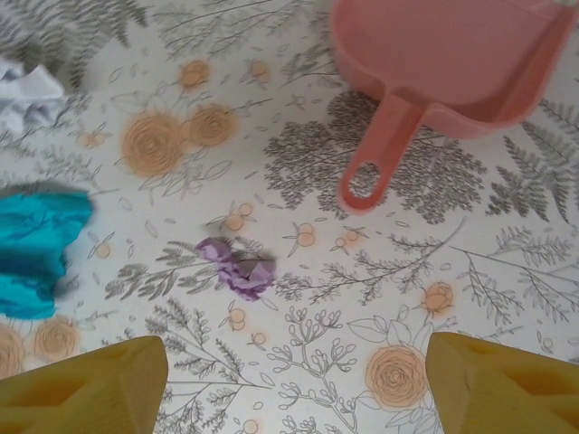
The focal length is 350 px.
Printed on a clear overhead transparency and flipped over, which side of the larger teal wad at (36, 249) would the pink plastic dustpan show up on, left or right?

left

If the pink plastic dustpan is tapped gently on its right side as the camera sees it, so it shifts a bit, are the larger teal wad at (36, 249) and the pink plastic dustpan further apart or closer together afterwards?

closer together

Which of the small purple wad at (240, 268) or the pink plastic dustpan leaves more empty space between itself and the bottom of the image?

the pink plastic dustpan

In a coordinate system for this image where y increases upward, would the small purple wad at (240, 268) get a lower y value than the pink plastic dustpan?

yes

